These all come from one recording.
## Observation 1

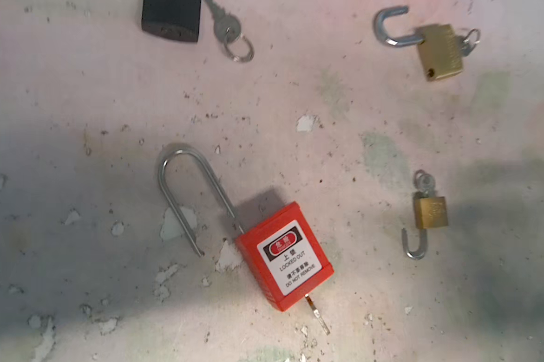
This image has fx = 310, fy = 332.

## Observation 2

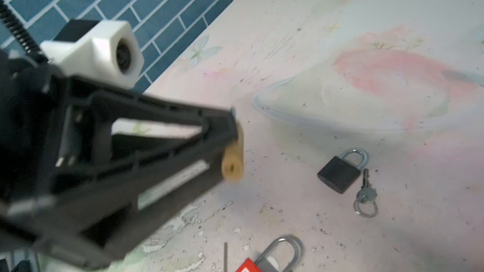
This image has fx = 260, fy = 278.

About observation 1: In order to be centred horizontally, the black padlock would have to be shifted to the right.
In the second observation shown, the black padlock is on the right.
